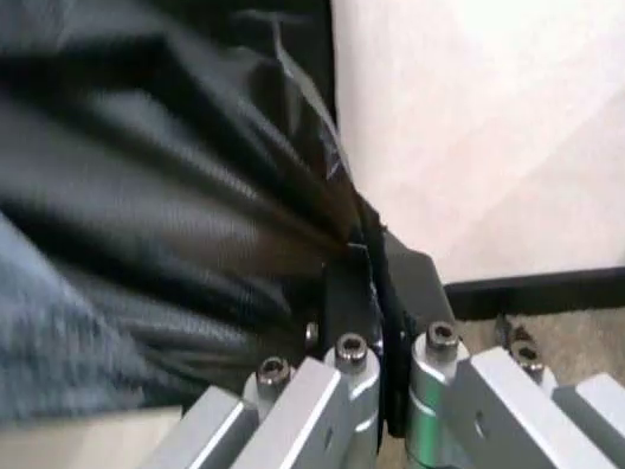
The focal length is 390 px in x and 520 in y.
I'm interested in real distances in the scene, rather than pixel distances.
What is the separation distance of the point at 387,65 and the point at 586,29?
17.4 centimetres

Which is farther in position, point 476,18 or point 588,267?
point 588,267

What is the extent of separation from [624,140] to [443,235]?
7.54 inches

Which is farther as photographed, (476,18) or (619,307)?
(619,307)

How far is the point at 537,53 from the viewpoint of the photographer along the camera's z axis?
0.337 m

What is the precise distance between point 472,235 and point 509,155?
0.082m

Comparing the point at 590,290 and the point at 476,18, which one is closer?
the point at 476,18

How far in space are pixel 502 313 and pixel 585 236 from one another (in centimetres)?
11.7

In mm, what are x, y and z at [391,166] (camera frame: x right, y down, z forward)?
(82, -53, 402)

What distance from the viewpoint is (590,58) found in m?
0.336

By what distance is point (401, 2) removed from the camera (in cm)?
32.4

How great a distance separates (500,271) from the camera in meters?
0.468

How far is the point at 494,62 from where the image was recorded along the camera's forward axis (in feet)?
1.127

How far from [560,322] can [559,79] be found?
0.796 feet

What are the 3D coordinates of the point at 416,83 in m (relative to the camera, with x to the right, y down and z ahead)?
(0.096, -0.106, 0.358)

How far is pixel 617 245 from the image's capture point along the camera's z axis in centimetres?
43.9

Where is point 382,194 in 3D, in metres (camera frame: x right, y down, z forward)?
(0.076, -0.032, 0.420)

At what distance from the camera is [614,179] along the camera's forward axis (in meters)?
0.395

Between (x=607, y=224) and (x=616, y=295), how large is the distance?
8.9 cm

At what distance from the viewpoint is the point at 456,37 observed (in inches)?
13.20

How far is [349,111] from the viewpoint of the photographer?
373mm
